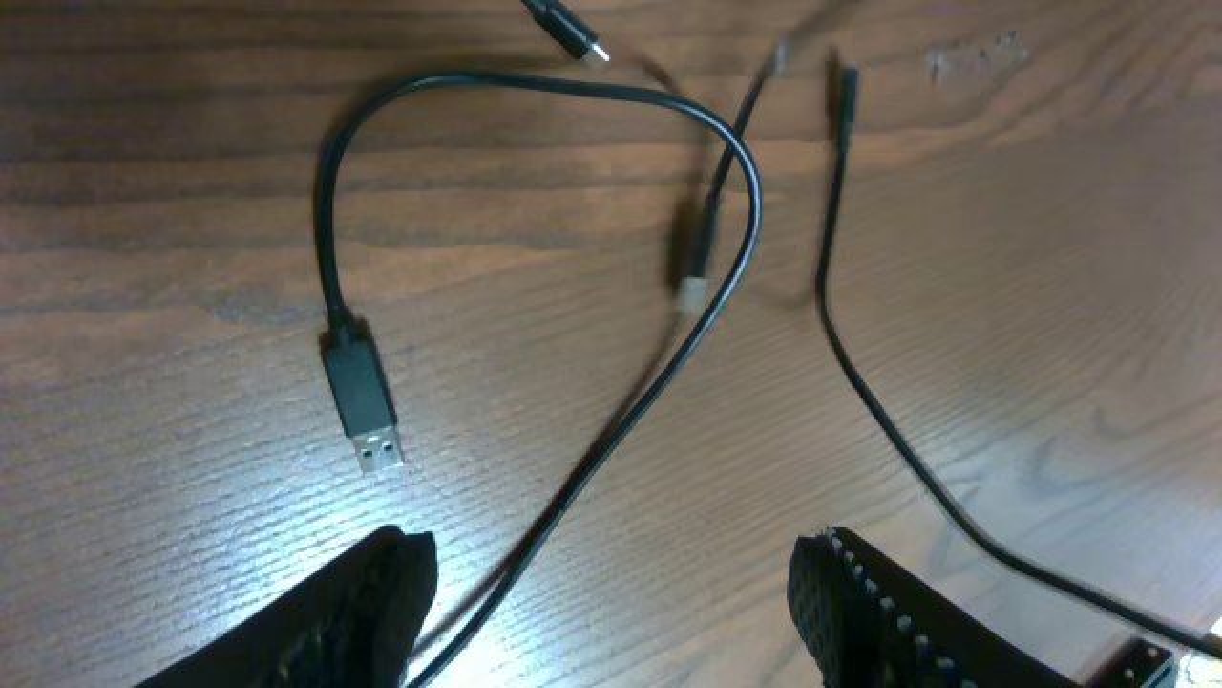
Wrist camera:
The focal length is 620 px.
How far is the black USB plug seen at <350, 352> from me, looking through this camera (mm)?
183mm.
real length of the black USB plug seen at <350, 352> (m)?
Around 0.045m, longest side.
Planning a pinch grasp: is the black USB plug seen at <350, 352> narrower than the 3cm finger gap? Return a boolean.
True
